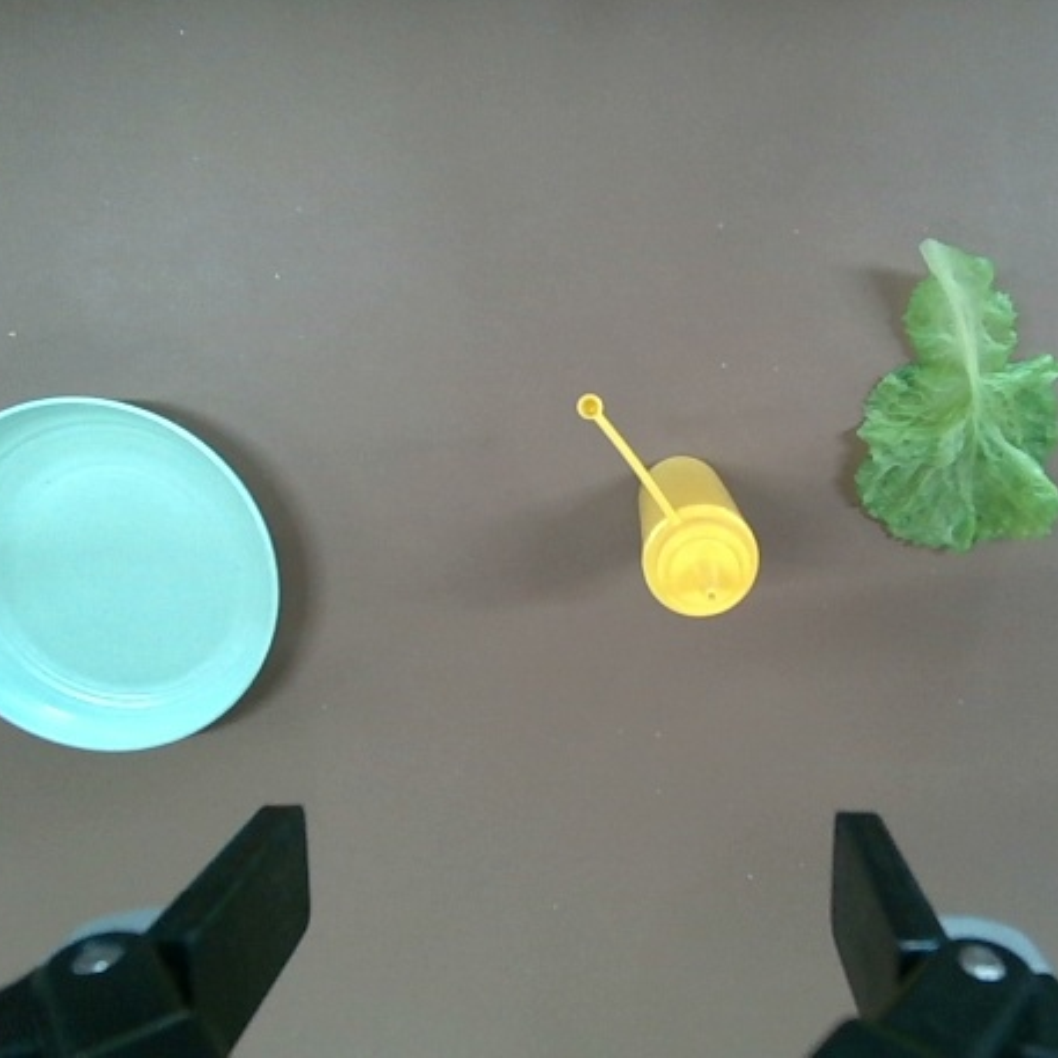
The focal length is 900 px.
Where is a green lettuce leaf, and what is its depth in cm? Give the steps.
Pixel: (959, 431)
Endpoints: (958, 549), (963, 253)
Size in the image = sqrt((963 - 958)^2 + (549 - 253)^2) = 296 px
Real size: about 16.0 cm
Depth = focal length * real size / size in the image = 900 * 16.0 / 296 = 48.6 cm
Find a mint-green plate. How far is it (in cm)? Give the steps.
Pixel: (93, 561)
Endpoints: (93, 399), (93, 748)
Size in the image = 748 - 399 = 349 px
Real size: about 19.9 cm
Depth = focal length * real size / size in the image = 900 * 19.9 / 349 = 51.3 cm
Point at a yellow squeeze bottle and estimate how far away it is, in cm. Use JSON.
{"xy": [702, 554], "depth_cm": 35.5}
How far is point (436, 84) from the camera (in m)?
0.46
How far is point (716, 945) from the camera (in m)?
0.56
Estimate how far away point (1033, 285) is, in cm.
48.0
